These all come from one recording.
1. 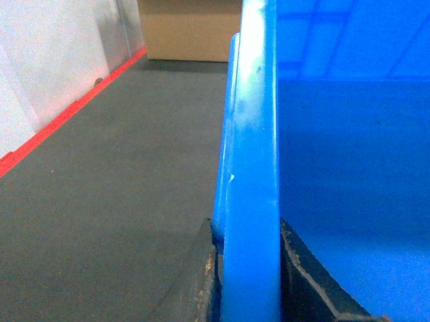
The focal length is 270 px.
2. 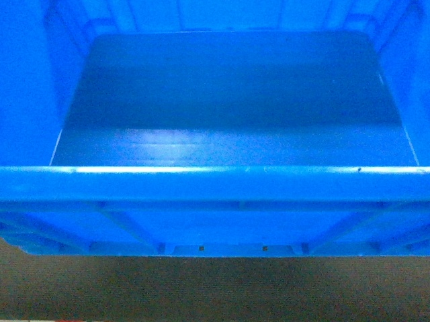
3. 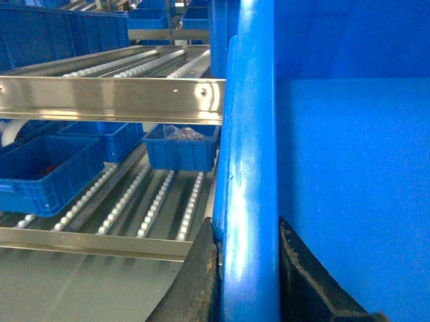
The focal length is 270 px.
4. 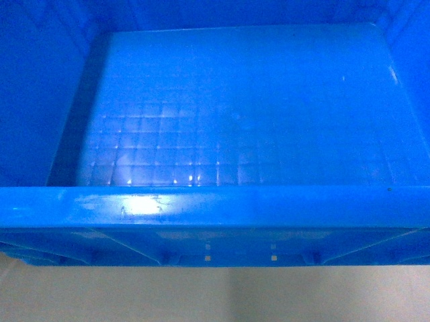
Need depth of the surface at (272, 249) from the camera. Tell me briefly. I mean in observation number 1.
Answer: About 2.9 inches.
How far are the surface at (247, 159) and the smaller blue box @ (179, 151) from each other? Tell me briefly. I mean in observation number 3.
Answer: 45.9 inches
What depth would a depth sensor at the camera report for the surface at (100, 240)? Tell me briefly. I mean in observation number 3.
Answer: Around 34.5 inches.
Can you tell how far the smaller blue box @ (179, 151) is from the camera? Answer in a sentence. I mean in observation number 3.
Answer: It's 48.7 inches away.
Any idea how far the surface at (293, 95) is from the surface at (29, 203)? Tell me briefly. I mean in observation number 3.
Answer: About 47.5 inches.
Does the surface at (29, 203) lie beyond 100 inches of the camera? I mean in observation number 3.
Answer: No
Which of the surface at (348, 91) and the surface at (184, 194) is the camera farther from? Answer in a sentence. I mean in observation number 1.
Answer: The surface at (184, 194) lies farther out.
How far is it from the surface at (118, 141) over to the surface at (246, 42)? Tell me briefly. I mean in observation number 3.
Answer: Roughly 57.9 inches in a straight line.
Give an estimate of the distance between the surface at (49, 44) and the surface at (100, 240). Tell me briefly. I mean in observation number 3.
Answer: Roughly 27.3 inches in a straight line.
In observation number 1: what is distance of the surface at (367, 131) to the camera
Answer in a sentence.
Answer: I'd say 10.6 inches.
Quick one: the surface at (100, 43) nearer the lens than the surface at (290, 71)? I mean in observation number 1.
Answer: No
